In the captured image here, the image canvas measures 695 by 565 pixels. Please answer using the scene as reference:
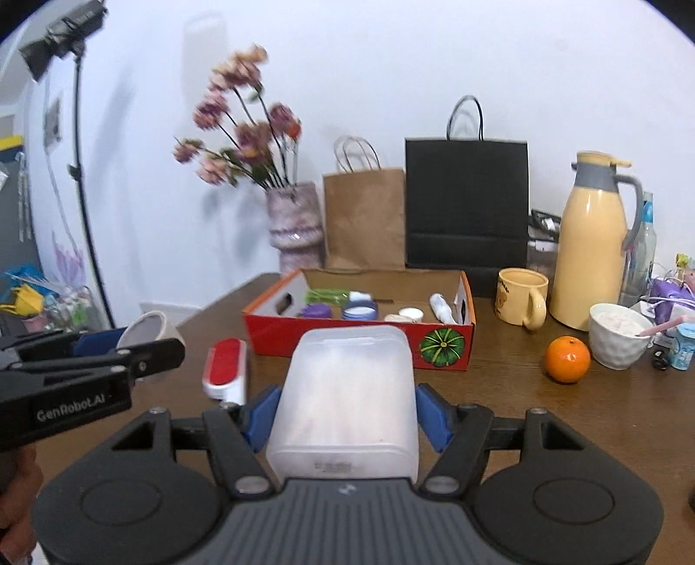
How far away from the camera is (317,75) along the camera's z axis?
0.653 m

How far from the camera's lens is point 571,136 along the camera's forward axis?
1.704ft

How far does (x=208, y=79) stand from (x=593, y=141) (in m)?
1.076

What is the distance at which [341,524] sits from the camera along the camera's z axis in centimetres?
4.6

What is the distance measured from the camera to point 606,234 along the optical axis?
38.9 cm

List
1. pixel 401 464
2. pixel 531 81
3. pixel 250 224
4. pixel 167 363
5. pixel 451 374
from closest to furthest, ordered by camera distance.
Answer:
pixel 401 464
pixel 167 363
pixel 451 374
pixel 531 81
pixel 250 224

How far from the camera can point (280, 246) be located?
74.6 centimetres

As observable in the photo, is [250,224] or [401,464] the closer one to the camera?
[401,464]

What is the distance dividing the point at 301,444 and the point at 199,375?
40.9 cm

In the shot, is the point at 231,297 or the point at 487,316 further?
the point at 231,297

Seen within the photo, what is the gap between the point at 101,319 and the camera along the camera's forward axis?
1.476m

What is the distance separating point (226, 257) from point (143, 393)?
659 mm

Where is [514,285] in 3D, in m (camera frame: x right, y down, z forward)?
(0.277, -0.049, 0.491)

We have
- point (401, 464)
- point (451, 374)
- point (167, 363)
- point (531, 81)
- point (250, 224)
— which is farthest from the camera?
point (250, 224)

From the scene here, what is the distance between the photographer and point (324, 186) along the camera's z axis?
2.457 feet

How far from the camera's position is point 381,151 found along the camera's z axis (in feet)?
2.284

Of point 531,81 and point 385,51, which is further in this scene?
point 385,51

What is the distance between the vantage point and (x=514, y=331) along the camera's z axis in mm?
492

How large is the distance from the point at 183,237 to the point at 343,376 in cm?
110.6

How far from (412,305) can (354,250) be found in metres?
0.215

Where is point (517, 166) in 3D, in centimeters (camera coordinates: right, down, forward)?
(32.2, -28.3, 51.3)

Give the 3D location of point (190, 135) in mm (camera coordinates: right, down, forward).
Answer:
(-513, -578, 837)

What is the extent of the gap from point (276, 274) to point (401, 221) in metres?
0.389
